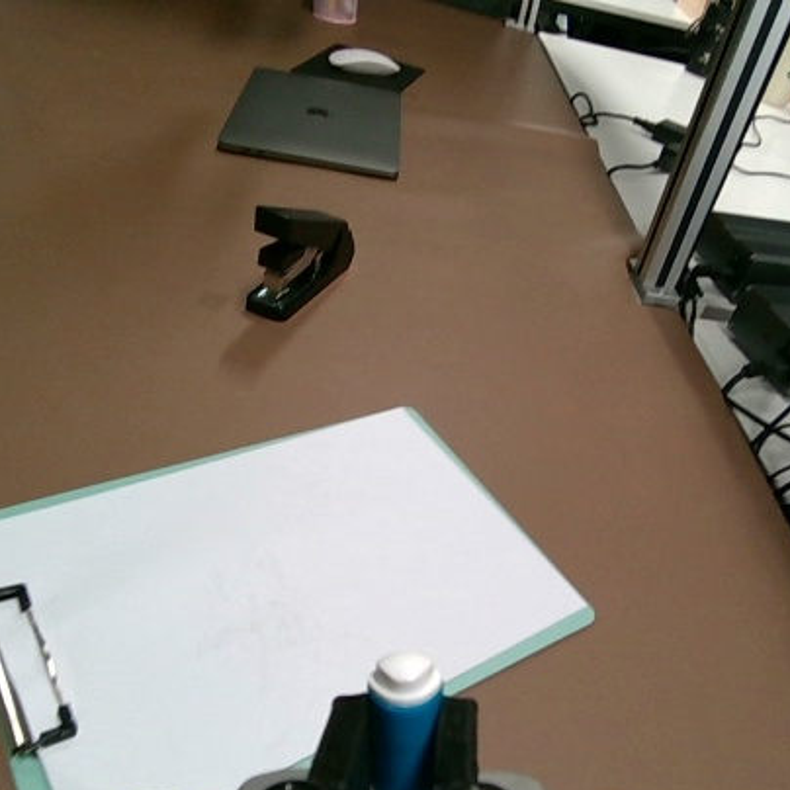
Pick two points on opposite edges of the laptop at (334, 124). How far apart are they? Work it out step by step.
True size ≈ 20.7 cm
Edge pixels: (235, 107), (399, 135)
Size in the image = √((399 - 235)² + (135 - 107)²) = 166 px
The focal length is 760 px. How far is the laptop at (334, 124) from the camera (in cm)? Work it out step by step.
Distance from the camera = focal length · true size / size in the image = 760 · 20.7 / 166 = 94.8 cm
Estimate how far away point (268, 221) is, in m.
0.59
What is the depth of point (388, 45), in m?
1.36
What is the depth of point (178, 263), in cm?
66.7
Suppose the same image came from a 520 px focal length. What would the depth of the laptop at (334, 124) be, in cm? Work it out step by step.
Distance from the camera = focal length · true size / size in the image = 520 · 20.7 / 166 = 64.8 cm
